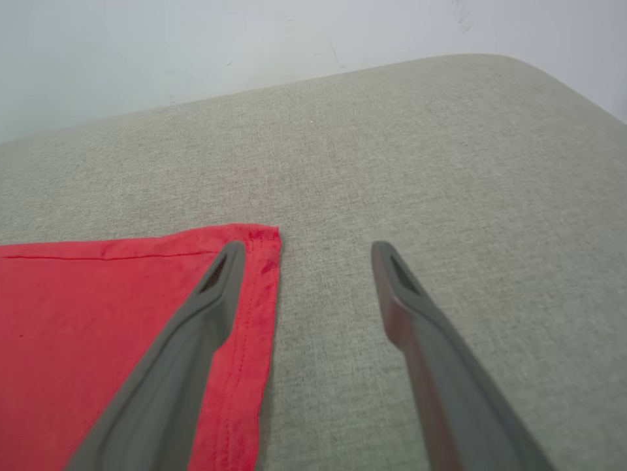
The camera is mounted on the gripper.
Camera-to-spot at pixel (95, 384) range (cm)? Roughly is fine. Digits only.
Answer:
14
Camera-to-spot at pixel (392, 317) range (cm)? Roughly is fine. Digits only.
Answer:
8
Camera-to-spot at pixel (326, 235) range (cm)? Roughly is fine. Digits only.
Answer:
19
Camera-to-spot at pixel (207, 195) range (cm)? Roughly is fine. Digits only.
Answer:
22
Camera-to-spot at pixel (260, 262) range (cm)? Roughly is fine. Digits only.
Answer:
18
